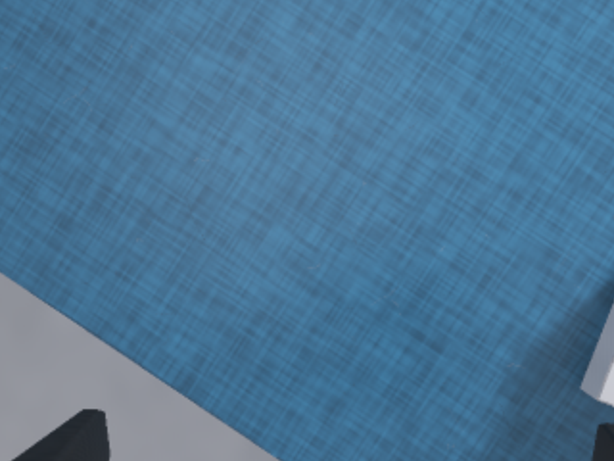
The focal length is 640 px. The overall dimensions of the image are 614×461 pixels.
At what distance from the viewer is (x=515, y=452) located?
0.27m

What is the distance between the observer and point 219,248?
28.7cm

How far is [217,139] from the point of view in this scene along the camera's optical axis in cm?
28.8

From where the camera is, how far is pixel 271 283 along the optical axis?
0.28 m

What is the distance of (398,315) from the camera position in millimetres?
276

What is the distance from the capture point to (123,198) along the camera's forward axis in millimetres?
292

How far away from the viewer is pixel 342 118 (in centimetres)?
28.2

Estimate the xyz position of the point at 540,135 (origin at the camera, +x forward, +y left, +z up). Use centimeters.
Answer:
(27.2, -10.1, 4.1)

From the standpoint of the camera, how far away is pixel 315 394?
0.918 ft

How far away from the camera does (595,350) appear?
26.4 centimetres
